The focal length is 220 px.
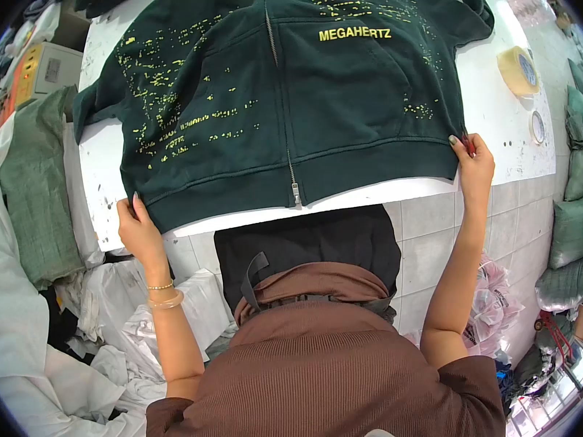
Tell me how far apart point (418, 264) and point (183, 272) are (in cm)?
143.8

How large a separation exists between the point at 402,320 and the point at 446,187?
134.8cm

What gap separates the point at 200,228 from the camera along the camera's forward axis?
0.343m

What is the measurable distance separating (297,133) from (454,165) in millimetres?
265

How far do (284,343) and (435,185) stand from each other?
328 millimetres

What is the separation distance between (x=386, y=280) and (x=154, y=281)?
15.65 inches

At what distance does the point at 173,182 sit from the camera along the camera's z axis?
0.307 metres

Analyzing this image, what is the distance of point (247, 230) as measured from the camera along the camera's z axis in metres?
0.377

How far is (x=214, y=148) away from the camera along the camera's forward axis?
0.968ft

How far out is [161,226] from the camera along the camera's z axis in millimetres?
330

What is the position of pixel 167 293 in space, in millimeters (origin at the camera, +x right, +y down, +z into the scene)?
(-195, 118, 300)

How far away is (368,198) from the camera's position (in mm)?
322

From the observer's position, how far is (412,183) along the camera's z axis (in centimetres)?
31.2

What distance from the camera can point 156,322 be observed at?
29.1 centimetres

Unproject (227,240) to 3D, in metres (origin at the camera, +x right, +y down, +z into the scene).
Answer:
(-0.122, 0.043, 0.415)

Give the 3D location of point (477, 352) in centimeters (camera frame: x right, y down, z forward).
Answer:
(99.4, 72.2, 71.6)

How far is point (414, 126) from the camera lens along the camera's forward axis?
278mm

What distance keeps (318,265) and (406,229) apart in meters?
1.029
